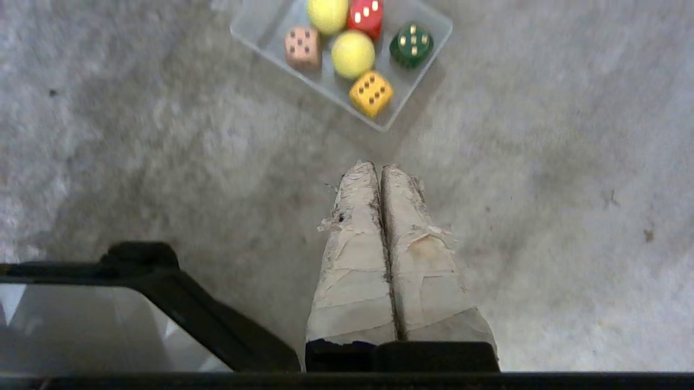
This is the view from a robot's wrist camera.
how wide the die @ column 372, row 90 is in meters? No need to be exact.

0.06 m.

